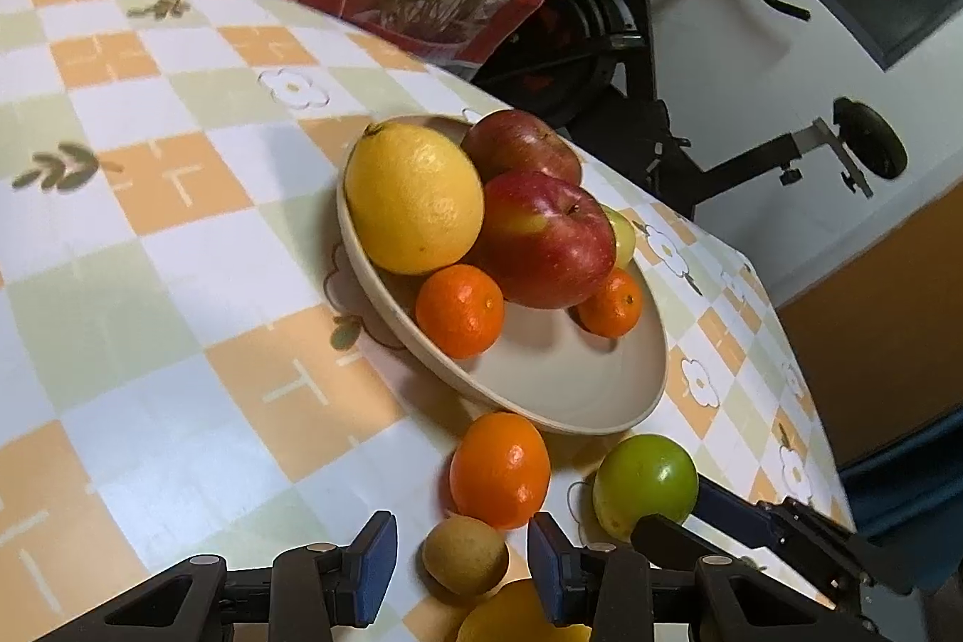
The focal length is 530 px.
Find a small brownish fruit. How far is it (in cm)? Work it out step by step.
Position in the image: (465, 554)
Endpoints: (426, 537), (504, 576)
Size in the image = √((504 - 426)² + (576 - 537)²) = 87 px
Real size ≈ 2.7 cm
Depth = focal length · real size / size in the image = 530 · 2.7 / 87 = 16.4 cm
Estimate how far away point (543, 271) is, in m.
0.215
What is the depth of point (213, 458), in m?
0.151
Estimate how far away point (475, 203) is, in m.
0.200
